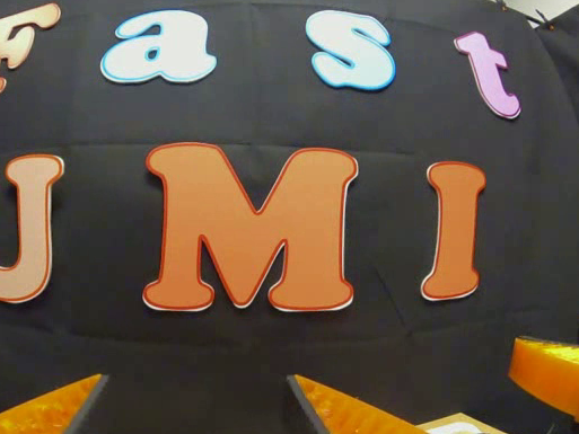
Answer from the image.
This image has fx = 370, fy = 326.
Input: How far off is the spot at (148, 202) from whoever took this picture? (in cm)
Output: 58.4 centimetres.
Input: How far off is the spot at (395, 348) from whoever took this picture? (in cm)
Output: 69.6 centimetres.
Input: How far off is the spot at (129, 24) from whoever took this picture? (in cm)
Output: 60.9 centimetres.
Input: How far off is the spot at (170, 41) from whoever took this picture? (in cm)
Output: 62.5 centimetres.
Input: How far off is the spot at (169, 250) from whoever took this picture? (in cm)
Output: 57.7 centimetres.
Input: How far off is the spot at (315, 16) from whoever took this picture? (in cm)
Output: 70.0 centimetres.
